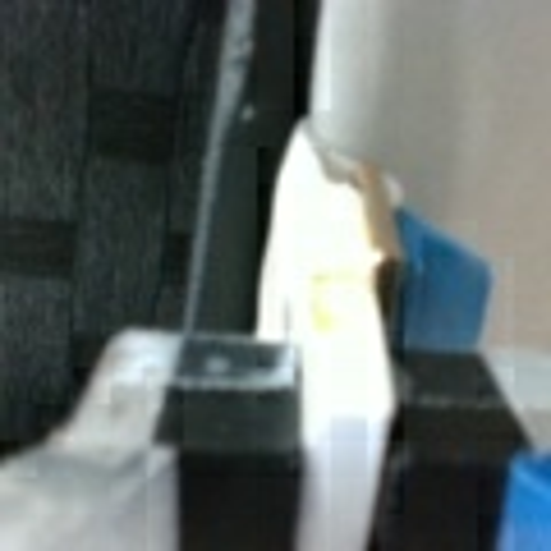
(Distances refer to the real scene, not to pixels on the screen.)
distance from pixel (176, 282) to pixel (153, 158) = 62 mm
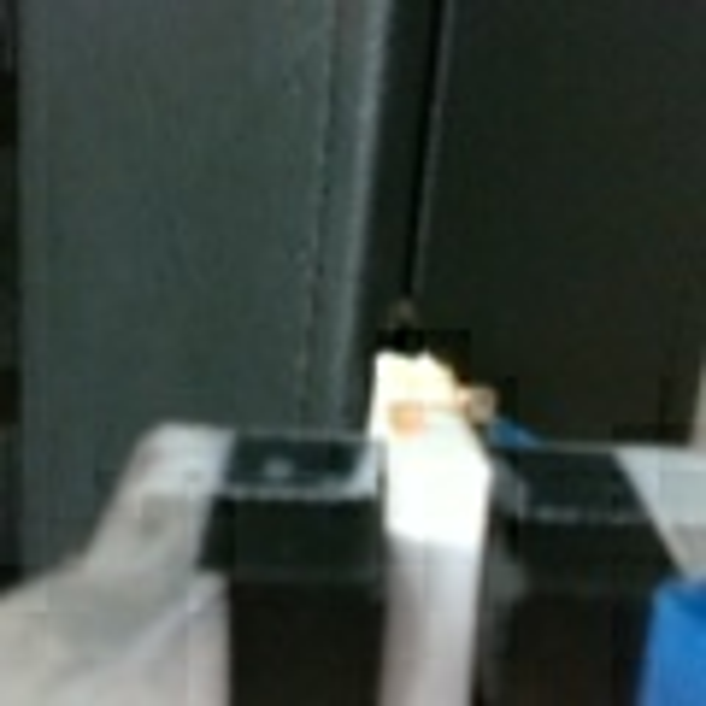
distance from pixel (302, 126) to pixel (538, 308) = 27 mm
